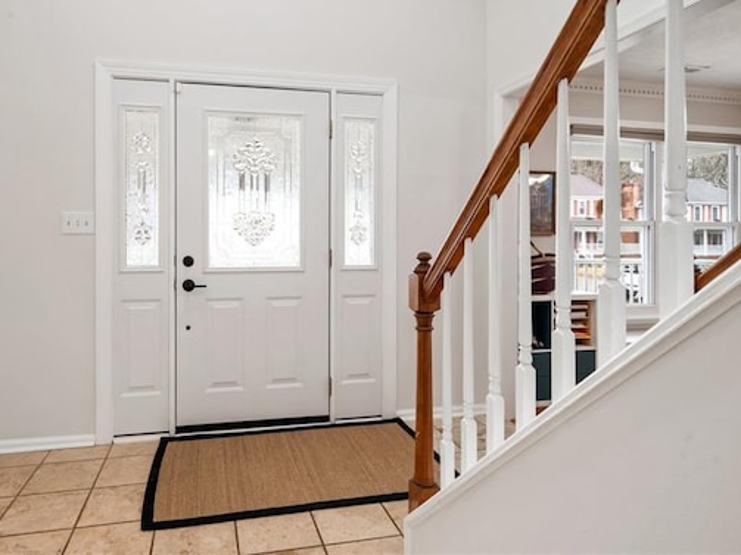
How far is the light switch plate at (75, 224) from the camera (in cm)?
255.5
